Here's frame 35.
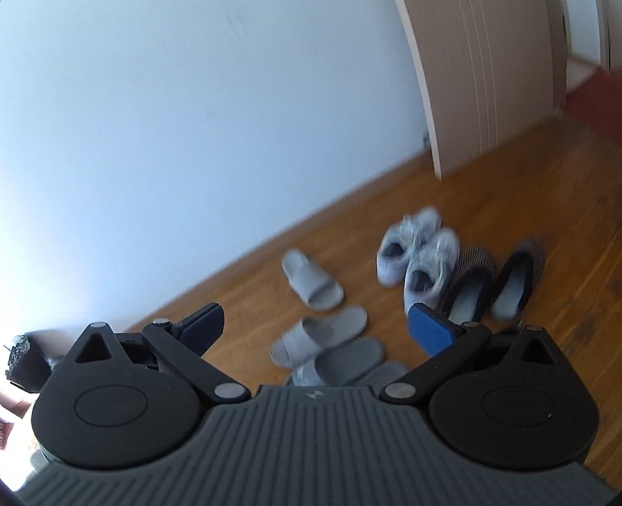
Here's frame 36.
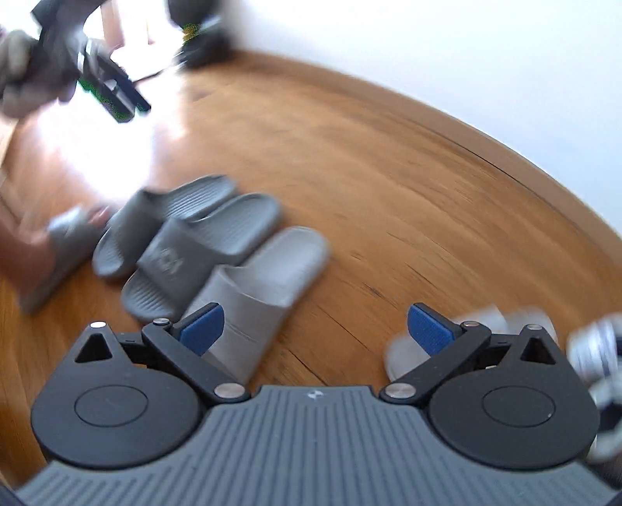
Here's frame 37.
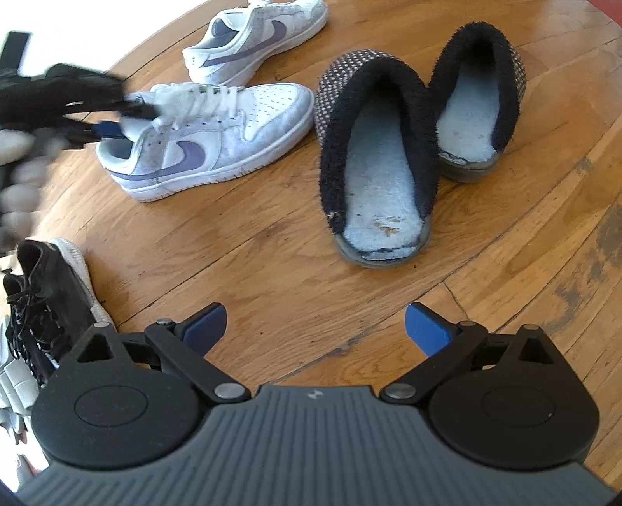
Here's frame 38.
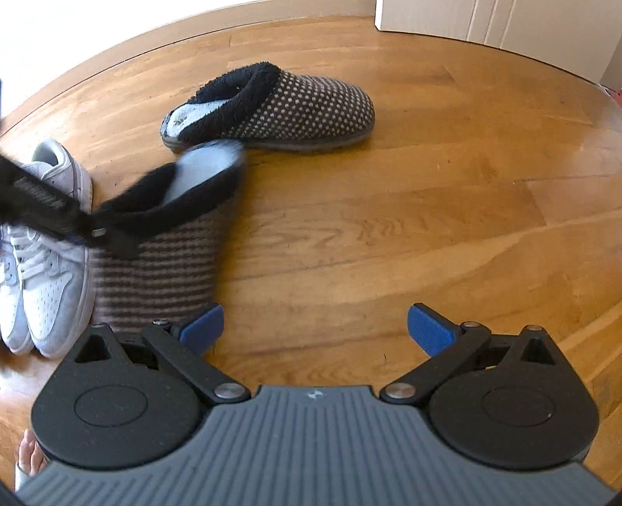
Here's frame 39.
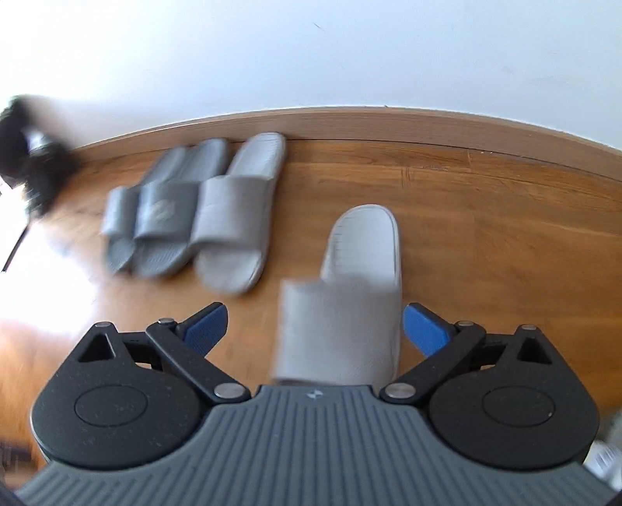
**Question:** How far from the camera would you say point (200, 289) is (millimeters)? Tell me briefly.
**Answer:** Point (200, 289) has a depth from the camera of 342 mm.

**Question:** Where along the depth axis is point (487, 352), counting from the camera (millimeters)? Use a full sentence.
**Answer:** Seen from the camera, point (487, 352) lies at a depth of 77 mm.

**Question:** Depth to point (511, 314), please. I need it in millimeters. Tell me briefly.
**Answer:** Along the camera's viewing axis, point (511, 314) is 229 mm out.

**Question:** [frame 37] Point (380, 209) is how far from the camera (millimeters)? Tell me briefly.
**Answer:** The range from the camera to point (380, 209) is 219 mm.

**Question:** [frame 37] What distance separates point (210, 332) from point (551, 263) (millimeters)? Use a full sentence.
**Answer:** The real-world distance between point (210, 332) and point (551, 263) is approximately 267 mm.

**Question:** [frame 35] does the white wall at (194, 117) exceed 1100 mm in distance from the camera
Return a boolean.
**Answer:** False

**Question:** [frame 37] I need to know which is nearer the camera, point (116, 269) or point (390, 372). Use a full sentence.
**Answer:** Of point (116, 269) and point (390, 372), the lower depth value goes to point (390, 372).

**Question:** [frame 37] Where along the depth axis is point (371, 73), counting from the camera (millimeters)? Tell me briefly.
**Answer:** Point (371, 73) lies at roughly 198 mm from the camera.

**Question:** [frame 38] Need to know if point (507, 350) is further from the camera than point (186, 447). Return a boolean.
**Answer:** True

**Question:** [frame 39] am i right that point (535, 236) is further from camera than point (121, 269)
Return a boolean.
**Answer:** False

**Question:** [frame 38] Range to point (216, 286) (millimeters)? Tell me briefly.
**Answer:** Measured from the camera, point (216, 286) is 231 mm away.

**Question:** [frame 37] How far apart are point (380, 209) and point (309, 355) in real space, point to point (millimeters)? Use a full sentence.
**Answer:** In the real scene, point (380, 209) and point (309, 355) are separated by 133 mm, point to point.

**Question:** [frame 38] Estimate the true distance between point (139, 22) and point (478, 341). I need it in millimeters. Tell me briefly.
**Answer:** The distance separating point (139, 22) and point (478, 341) is roughly 789 mm.

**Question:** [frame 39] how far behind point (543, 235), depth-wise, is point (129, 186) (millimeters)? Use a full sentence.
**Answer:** The difference in camera distance, point (129, 186) minus point (543, 235), is 280 mm.

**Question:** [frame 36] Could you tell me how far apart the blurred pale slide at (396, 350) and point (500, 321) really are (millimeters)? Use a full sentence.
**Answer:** A string stretched from the blurred pale slide at (396, 350) to point (500, 321) would measure 146 mm.

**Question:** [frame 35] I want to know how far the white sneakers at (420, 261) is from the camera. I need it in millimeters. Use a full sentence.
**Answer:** The distance between the lens and the white sneakers at (420, 261) is 604 mm.

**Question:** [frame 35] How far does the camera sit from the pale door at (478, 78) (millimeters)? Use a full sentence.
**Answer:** The camera's distance to the pale door at (478, 78) comes out to 642 mm.

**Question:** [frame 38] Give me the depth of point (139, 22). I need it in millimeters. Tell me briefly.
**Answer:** The camera is separated from point (139, 22) by 433 mm.

